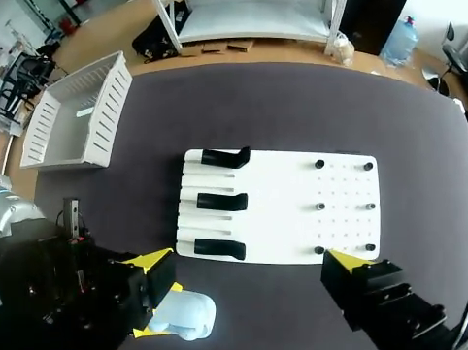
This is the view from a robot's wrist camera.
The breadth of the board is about 158 millimeters.
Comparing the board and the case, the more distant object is the board.
